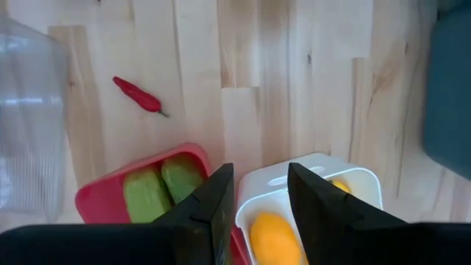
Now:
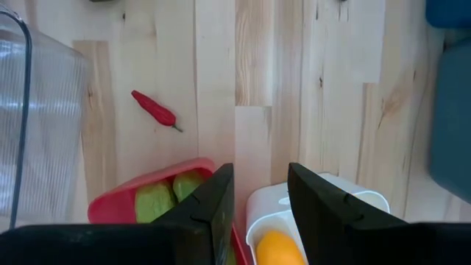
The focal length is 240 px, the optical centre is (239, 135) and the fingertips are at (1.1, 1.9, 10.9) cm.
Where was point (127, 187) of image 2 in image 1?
[115, 174]
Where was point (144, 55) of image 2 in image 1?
[124, 39]
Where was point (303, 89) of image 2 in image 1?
[291, 67]
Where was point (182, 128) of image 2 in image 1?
[168, 113]
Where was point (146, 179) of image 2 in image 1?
[133, 166]
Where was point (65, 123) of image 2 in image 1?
[48, 117]
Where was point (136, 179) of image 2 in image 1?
[125, 167]
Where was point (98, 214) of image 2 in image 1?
[87, 202]
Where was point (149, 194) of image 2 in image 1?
[137, 181]
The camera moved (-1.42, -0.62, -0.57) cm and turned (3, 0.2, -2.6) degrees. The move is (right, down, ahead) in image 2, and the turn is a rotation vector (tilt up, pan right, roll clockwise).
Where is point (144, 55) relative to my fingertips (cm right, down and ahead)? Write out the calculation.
In image 1: (124, 39)
Lens distortion: small
Corrected for the turn = (124, 39) rotated by (-3, -0.2, 2.6) degrees = (129, 48)
Shift in x = 129 - 144 = -15 px
Pixels from centre = 129 - 239 = -110 px
Depth = (focal length * move right - pixels from centre * move ahead) / shift = (240 * (-1.42) - (-110) * (-0.57)) / (-15) = (-340.8 - 62.7) / (-15) = -403.5 / (-15) = 26.9 cm
Right of the camera ~ -10.8 cm
Down from the camera ~ -9.0 cm
Offset = (right, down, depth) - fingertips = (-10.8, -9.0, 26.9) - (1.1, 1.9, 10.9) = (-11.9, -10.9, 16.0) cm
Between the fingers? no
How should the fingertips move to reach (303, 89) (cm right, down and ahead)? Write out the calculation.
In image 1: (291, 67)
Lens distortion: small
Corrected for the turn = (291, 67) rotated by (-3, -0.2, 2.6) degrees = (292, 83)
Shift in x = 292 - 303 = -11 px
Pixels from centre = 292 - 239 = 53 px
Depth = (focal length * move right - pixels from centre * move ahead) / shift = (240 * (-1.42) - 53 * (-0.57)) / (-11) = (-340.8 - (-30.21)) / (-11) = -310.59 / (-11) = 28.2 cm
Right of the camera = (x - centre x) * depth / focal length = (303 - 239) * 28.2 / 240 = 7.5 cm
Down from the camera = (y - centre y) * depth / focal length = (89 - 135) * 28.2 / 240 = -5.4 cm
Offset = (right, down, depth) - fingertips = (7.5, -5.4, 28.2) - (1.1, 1.9, 10.9) = (6.4, -7.3, 17.3) cm
Between the fingers? no
